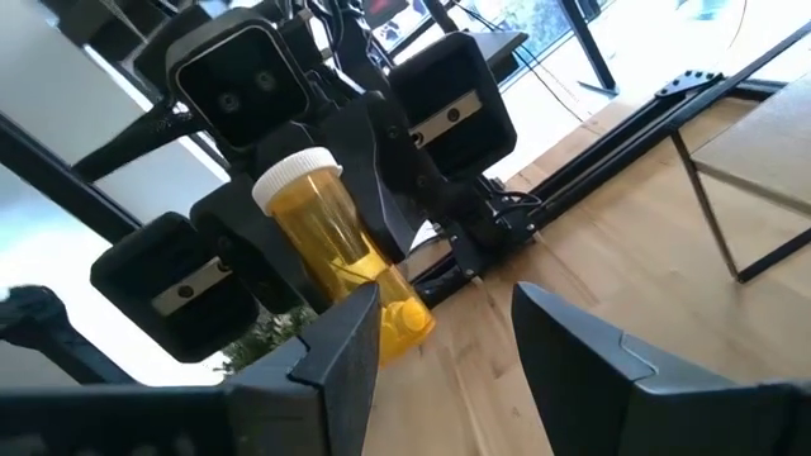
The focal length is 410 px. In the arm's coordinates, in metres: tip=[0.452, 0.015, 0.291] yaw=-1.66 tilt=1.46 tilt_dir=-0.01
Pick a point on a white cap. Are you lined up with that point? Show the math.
White cap: pixel (313, 158)
Going straight down, the gripper lands: below the image
Offset right in the image ≈ -0.012 m
Offset up in the image ≈ 0.022 m
Image right, in the arm's axes = (cos(yaw), sin(yaw)) = (cos(-1.66), sin(-1.66)) = (-0.089, -0.996)
Image up, in the arm's axes = (-sin(yaw), cos(yaw)) = (0.996, -0.089)
Move = offset right · image right + offset up · image up = -0.012 · (-0.089, -0.996) + 0.022 · (0.996, -0.089) = (0.023, 0.010) m
New position = tip + move = (0.452, 0.015) + (0.023, 0.010) = (0.475, 0.025) m
Length of the move = √(0.023² + 0.010²) = 0.025 m
Lined up (within 0.02 m)? 0.025 ≥ 0.02, so no
